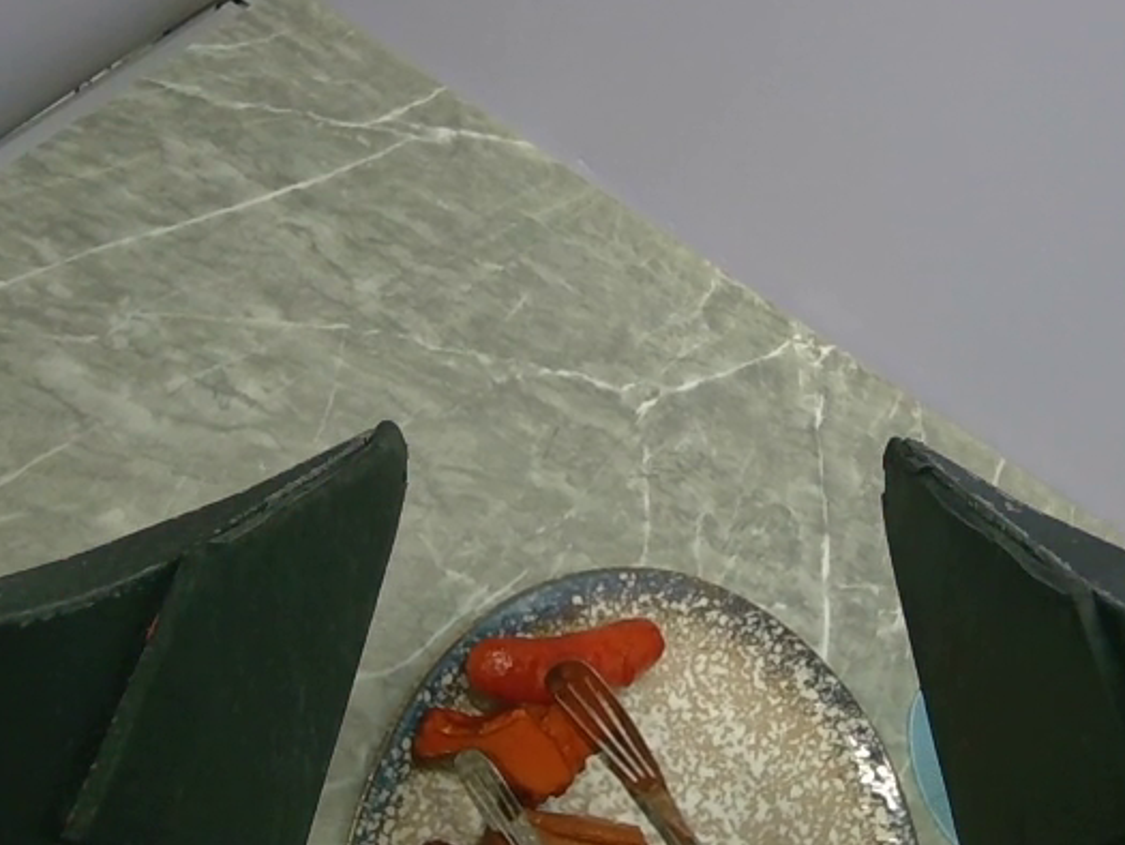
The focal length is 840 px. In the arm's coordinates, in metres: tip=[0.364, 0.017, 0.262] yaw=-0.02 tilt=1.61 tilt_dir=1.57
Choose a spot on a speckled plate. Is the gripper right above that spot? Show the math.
Speckled plate: at (770, 753)
Going straight down, the gripper lands at: (301, 776)
Gap right in the image ~ 0.209 m
Gap up in the image ~ 0.040 m
Image right, in the arm's axes = (cos(yaw), sin(yaw)) = (cos(-0.02), sin(-0.02)) = (1.000, -0.020)
Image up, in the arm's axes = (-sin(yaw), cos(yaw)) = (0.020, 1.000)
Move = gap right * image right + gap up * image up = 0.209 * (1.000, -0.020) + 0.040 * (0.020, 1.000) = (0.210, 0.036) m
New position = tip + move = (0.364, 0.017) + (0.210, 0.036) = (0.574, 0.053) m
Distance to move = sqrt(0.210**2 + 0.036**2) = 0.213 m
Lined up (within 0.02 m)? 0.213 >= 0.02, so no
